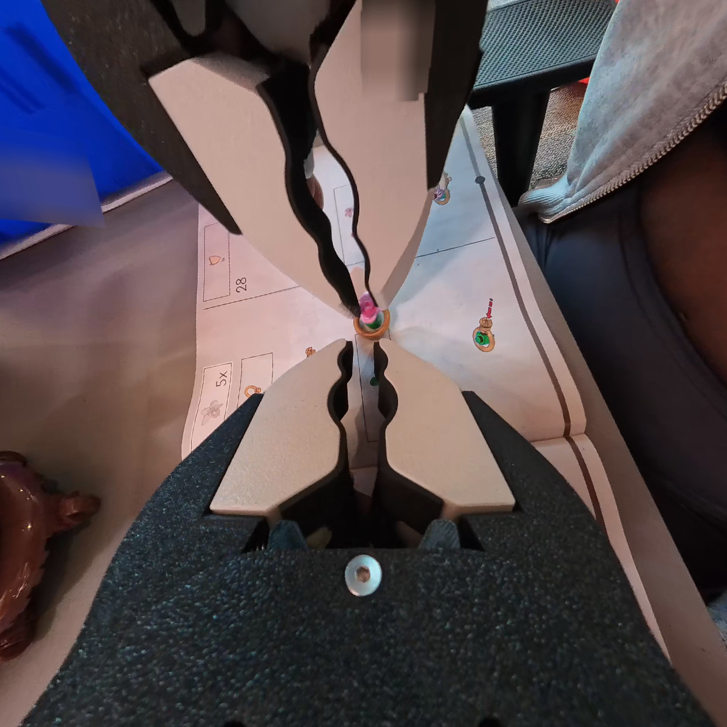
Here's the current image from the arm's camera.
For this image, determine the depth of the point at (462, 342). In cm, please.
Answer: 14.2 centimetres.
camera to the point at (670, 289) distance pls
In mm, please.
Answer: 154 millimetres.
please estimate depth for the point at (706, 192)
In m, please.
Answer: 0.138 metres.
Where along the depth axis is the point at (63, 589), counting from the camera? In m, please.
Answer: 0.148 metres.
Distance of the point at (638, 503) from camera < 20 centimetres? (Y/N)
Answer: Y.
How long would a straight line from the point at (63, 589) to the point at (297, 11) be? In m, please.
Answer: 0.248 metres.
